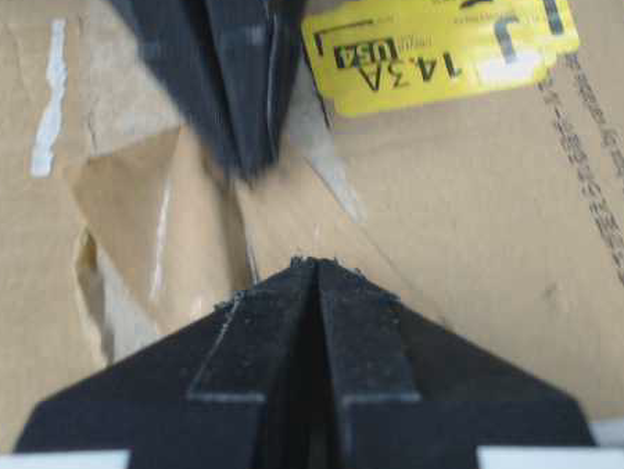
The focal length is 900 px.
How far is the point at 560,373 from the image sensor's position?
156 millimetres

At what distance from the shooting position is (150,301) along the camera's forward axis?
16.6cm

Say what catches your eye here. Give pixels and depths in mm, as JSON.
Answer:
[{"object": "yellow sticker", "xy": [445, 45], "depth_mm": 200}]

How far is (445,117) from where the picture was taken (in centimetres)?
18.9

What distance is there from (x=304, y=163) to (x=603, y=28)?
7.6cm

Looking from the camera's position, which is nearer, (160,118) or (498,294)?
(498,294)

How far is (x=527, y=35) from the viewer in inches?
7.87

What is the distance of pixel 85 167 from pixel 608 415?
0.111m

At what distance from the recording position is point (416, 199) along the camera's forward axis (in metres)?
0.178

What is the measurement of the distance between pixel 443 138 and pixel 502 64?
0.080ft

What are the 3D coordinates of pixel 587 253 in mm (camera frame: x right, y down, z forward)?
(52, 4, 169)

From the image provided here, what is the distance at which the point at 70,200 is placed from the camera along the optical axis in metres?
0.183

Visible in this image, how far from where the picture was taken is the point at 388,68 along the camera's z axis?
197 mm

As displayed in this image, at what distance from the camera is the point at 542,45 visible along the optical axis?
198 mm

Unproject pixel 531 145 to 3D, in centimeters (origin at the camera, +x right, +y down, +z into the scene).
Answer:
(4.5, -1.8, 18.4)

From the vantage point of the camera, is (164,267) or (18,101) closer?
(164,267)
